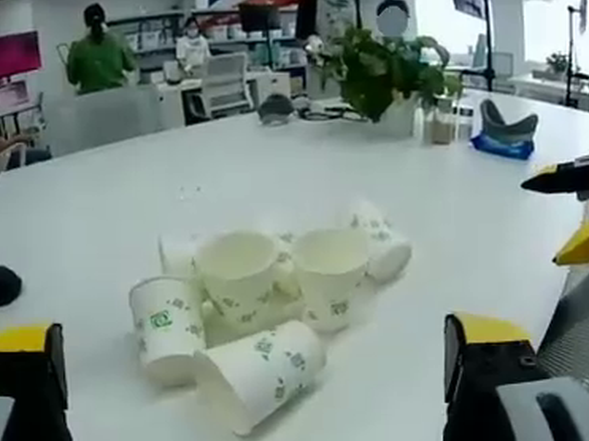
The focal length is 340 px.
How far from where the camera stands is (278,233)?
359mm

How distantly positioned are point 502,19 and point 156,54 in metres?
5.689

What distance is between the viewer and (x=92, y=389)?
235 mm

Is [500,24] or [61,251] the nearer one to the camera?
[61,251]

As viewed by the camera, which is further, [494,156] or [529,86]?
[529,86]

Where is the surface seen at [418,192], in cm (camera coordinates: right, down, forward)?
(22.1, -4.3, 57.0)

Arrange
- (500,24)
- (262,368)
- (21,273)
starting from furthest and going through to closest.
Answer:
(500,24) → (21,273) → (262,368)

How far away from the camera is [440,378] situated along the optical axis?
25.0 cm

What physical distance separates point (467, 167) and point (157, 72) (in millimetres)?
5003

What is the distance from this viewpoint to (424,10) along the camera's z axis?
4791 mm

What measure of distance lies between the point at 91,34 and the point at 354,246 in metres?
2.378

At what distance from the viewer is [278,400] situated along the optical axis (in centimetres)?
21.0

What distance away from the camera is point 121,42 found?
191.1cm

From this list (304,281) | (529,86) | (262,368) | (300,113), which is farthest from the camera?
(529,86)

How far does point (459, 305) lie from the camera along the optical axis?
0.325m

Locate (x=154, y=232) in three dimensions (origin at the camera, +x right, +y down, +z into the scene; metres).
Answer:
(-0.213, 0.023, 0.486)

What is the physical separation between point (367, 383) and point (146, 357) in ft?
0.584

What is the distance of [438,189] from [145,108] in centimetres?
97.5

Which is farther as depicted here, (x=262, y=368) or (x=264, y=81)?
(x=264, y=81)

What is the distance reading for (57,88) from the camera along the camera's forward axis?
11.788 ft

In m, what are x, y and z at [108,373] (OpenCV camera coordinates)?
(-0.163, 0.150, 0.254)

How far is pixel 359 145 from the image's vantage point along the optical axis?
82.9 cm

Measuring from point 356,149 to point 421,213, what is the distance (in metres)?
0.343
